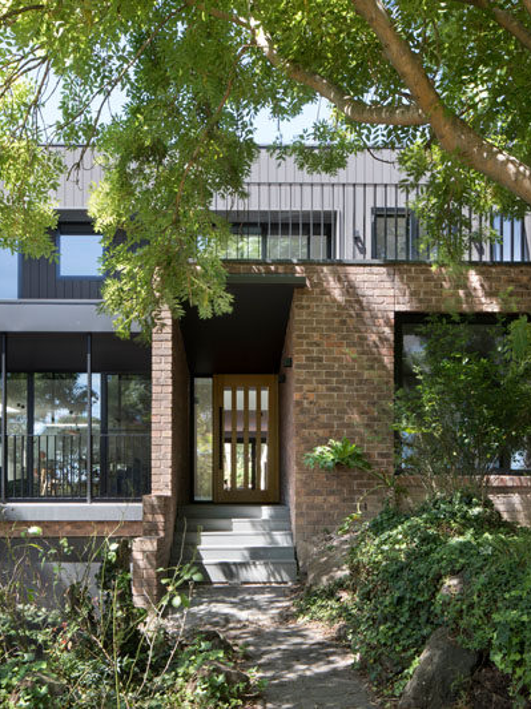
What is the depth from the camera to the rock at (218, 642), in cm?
657.4
